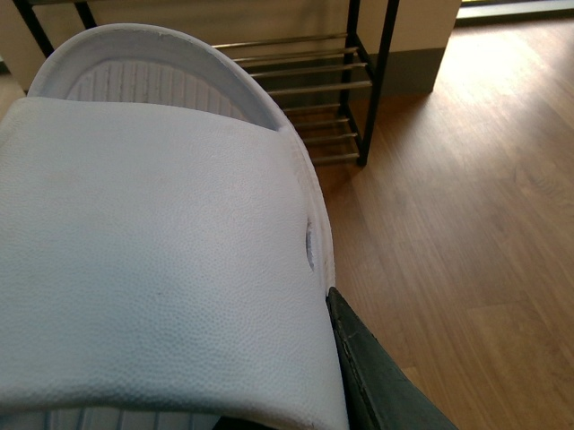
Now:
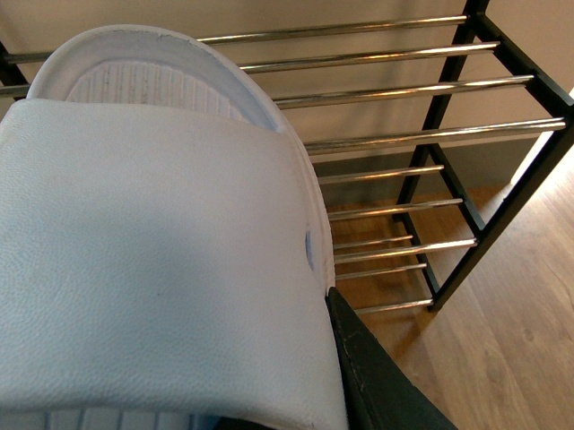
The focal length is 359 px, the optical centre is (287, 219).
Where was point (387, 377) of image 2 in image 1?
on the gripper
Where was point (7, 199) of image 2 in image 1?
moved
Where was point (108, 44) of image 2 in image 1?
moved
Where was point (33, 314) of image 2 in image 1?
moved
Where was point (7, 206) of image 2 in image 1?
moved
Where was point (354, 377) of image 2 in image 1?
on the gripper
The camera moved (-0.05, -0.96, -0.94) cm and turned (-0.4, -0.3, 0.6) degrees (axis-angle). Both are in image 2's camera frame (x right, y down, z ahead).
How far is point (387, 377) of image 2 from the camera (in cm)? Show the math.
In image 1: it moves with the camera, so can't triangulate
Estimated depth ≈ 6.6 cm
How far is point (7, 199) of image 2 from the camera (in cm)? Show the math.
In image 1: it moved, so can't triangulate
Estimated depth ≈ 6.4 cm
